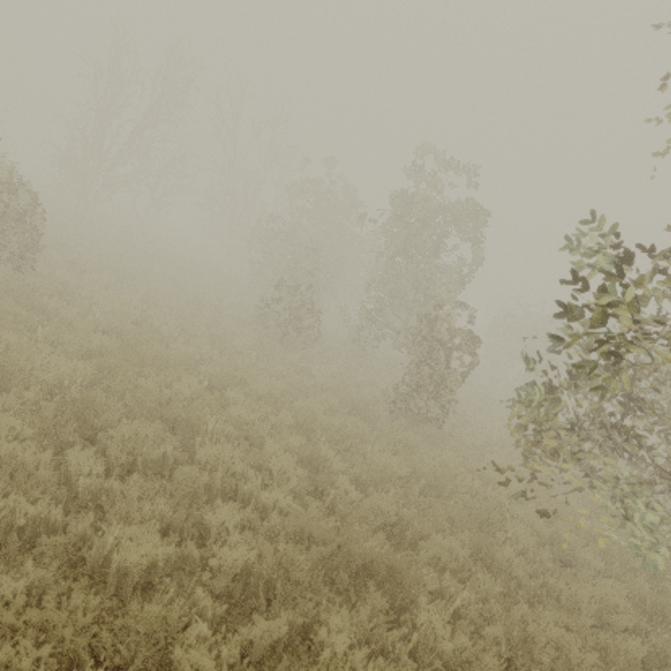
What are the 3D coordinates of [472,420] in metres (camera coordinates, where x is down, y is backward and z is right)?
(2.72, -16.37, 4.28)

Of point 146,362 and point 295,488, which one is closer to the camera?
point 295,488

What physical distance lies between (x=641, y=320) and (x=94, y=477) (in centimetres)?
519

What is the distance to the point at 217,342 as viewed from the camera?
1208cm

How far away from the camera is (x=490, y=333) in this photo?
1335 inches

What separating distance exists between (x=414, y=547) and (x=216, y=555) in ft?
9.80

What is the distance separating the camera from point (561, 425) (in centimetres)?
681

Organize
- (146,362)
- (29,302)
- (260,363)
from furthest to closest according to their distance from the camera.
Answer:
(260,363), (29,302), (146,362)

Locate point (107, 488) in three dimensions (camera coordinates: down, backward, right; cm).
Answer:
(163, -527, -241)

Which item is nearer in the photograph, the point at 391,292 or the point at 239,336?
the point at 239,336

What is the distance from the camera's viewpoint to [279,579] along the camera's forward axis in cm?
465

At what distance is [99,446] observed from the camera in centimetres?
593

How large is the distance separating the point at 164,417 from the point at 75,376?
4.29ft

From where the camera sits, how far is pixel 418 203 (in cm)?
1814

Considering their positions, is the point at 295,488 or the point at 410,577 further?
the point at 295,488

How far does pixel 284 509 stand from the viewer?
6293 millimetres

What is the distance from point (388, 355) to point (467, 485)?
11737 mm

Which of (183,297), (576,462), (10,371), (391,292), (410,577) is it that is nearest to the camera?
(410,577)

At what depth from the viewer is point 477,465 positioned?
10.4 meters

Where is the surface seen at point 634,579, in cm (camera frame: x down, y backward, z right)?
(372, -786, 452)

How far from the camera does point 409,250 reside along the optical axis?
1868 cm

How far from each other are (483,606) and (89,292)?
1113cm
